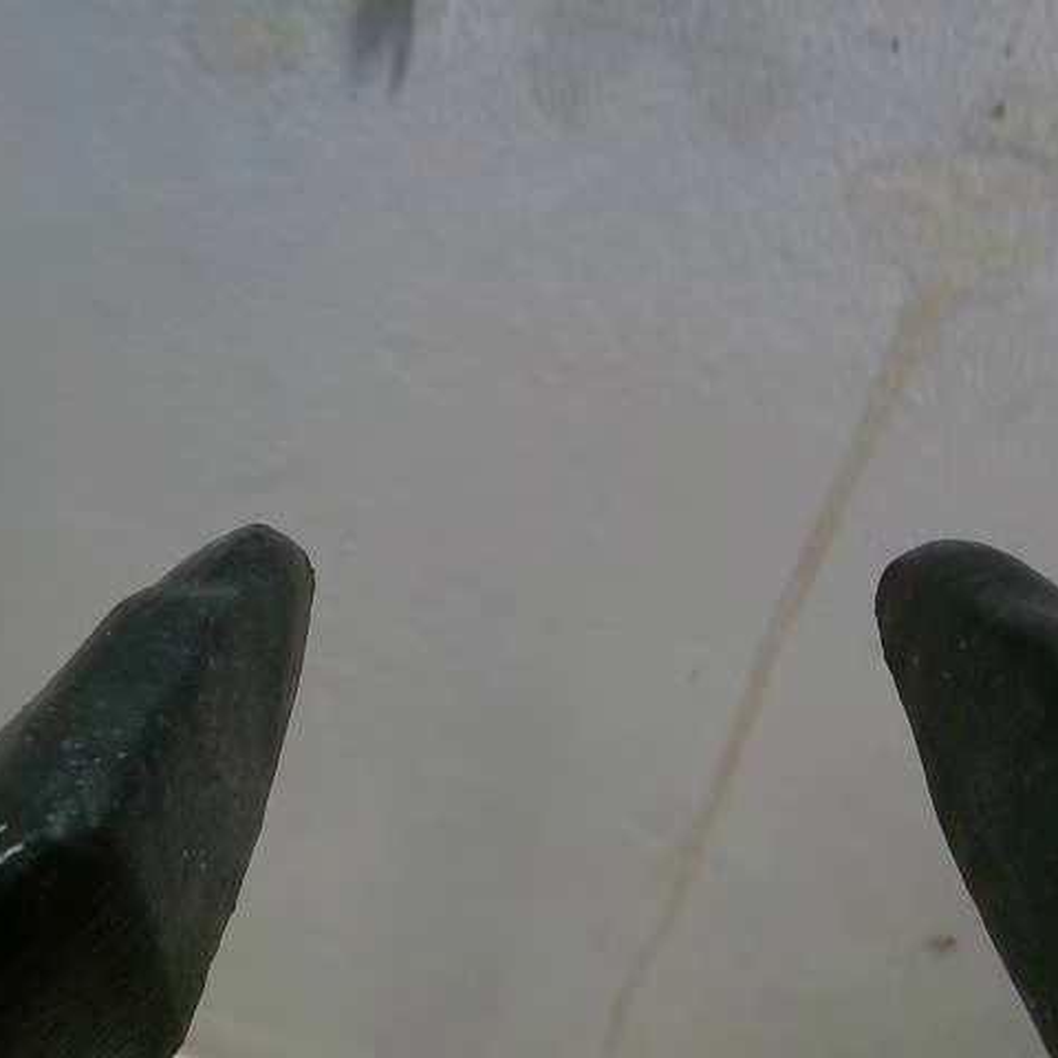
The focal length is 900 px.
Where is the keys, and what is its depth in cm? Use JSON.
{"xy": [384, 38], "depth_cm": 27.4}
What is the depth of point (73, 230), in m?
0.339
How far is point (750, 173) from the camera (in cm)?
27.0
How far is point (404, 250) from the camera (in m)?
0.310
